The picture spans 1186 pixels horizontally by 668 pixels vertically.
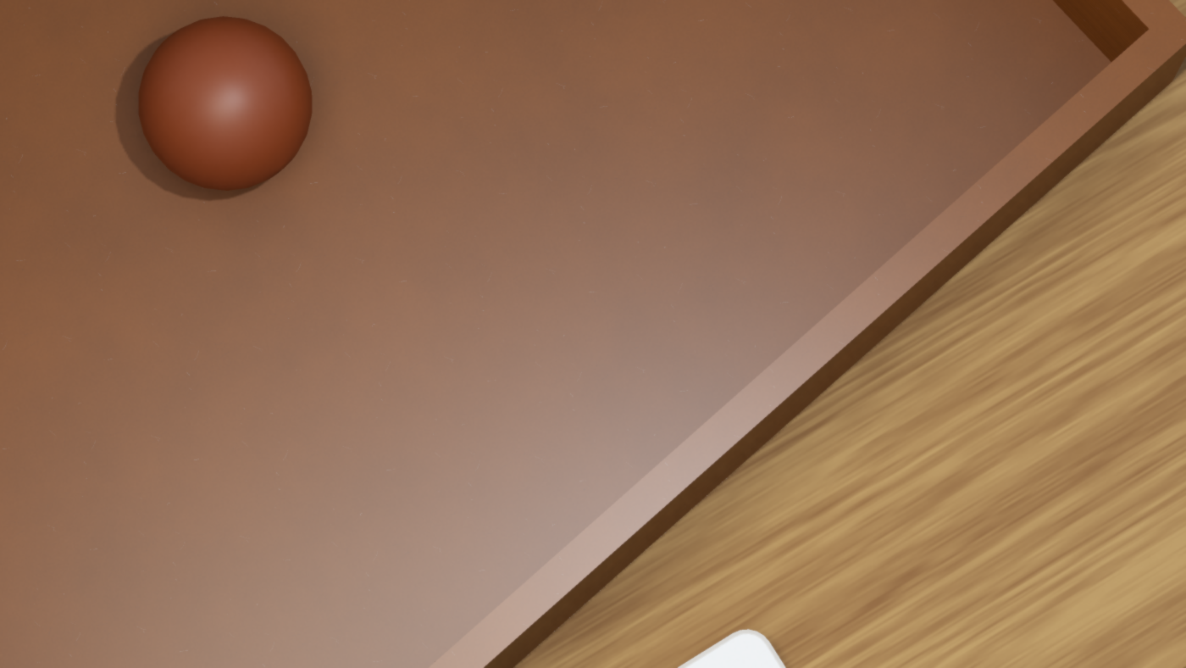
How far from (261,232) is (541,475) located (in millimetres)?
145

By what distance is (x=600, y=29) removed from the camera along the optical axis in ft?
5.632

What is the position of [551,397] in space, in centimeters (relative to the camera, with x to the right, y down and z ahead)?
(-1.6, 2.4, 168.8)

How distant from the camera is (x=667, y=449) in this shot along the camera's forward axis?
1.684m

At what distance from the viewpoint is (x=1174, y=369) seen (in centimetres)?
169.4

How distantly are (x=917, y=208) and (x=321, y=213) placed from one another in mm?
233

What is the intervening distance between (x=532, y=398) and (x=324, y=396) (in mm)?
81

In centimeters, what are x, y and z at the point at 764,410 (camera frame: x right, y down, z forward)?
(6.4, 2.8, 161.4)

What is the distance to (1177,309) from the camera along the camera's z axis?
169.9 cm

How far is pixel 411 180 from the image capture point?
67.10 inches

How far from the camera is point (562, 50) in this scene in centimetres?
171.5

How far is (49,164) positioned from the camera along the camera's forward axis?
1705 millimetres

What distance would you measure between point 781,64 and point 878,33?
1.59 inches

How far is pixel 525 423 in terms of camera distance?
1686 millimetres

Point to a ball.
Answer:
(224, 103)
